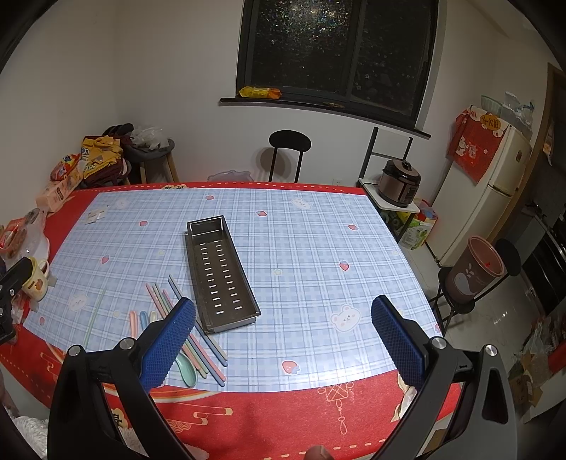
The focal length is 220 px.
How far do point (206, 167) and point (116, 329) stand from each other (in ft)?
4.208

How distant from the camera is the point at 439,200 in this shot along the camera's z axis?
5.171ft

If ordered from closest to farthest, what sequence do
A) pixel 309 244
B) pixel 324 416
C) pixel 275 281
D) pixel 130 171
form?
pixel 324 416 < pixel 275 281 < pixel 309 244 < pixel 130 171

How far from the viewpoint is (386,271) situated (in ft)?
1.649

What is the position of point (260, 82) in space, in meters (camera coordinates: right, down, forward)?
(-0.134, -0.980, 1.149)

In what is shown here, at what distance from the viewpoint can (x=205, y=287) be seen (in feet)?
1.393

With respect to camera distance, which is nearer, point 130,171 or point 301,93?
point 130,171

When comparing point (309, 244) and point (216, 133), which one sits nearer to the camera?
point (309, 244)

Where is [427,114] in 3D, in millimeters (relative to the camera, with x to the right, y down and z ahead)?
(1146, -954, 1231)

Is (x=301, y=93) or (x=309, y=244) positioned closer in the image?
(x=309, y=244)

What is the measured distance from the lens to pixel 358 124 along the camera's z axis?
1.293 meters

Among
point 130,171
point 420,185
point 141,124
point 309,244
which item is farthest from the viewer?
point 420,185

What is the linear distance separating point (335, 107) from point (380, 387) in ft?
4.763

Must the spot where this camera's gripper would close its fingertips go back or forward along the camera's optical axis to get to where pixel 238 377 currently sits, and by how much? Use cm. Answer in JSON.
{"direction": "forward", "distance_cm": 17.1}

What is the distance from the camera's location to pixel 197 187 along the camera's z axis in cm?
69.2

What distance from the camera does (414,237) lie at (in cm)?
161.0

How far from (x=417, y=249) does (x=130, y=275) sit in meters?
2.057

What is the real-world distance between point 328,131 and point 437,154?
1066mm

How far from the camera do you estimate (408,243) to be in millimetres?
1672

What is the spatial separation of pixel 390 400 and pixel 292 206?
575 mm

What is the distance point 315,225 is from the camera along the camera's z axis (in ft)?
1.993

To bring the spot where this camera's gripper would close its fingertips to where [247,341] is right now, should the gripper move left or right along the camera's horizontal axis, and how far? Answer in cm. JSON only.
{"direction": "left", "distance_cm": 6.2}

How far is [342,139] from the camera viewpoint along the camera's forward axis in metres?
1.373

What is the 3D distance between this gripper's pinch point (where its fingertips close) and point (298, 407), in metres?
0.282

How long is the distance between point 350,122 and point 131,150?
4.507 ft

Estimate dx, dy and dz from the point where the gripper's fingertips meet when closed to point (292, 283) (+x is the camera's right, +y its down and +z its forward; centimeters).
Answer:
(2.1, 6.6, 32.9)

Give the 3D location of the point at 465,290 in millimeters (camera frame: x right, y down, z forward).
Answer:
(857, 259, 720)
